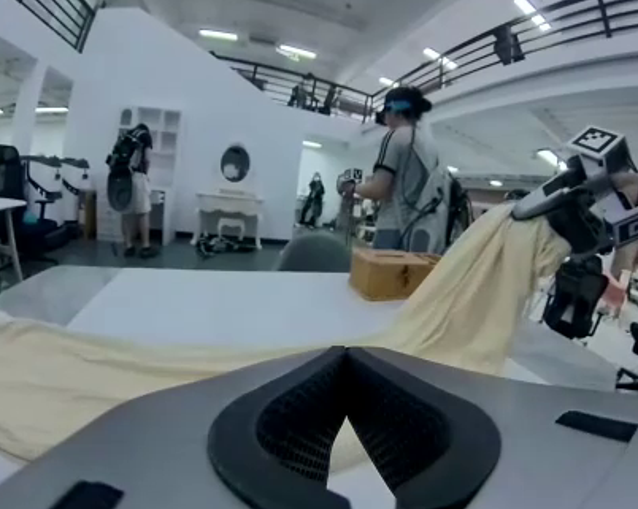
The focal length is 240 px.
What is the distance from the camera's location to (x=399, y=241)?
1.019 m

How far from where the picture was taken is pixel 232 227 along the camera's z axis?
353.0 centimetres

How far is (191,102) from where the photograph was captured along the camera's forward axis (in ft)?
9.966

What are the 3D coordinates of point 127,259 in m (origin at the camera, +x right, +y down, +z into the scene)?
(-2.173, 0.097, 2.395)

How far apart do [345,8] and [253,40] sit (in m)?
3.262

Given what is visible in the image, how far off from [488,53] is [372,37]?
402.2cm

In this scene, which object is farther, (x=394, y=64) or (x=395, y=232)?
(x=394, y=64)

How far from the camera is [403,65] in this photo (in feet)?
18.315

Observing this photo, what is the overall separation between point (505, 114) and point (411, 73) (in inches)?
99.36

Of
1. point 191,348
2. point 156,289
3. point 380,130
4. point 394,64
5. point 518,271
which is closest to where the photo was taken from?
point 518,271

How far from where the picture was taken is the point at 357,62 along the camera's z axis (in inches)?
233.03

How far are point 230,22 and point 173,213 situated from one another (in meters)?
6.522

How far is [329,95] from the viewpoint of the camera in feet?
17.204

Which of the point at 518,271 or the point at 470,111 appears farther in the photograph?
the point at 470,111

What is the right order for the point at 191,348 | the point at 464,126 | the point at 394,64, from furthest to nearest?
the point at 394,64 → the point at 464,126 → the point at 191,348

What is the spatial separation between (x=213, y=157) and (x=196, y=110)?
793 millimetres

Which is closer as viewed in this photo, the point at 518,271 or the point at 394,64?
the point at 518,271

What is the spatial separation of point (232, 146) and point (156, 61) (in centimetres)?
187.4

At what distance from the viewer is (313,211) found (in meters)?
6.313

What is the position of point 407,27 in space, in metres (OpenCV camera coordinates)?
(1.840, -4.942, 3.702)

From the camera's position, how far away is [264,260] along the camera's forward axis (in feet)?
10.517

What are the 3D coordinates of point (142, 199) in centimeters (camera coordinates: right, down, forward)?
(-201.7, -58.3, 238.5)

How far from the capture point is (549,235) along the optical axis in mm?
235
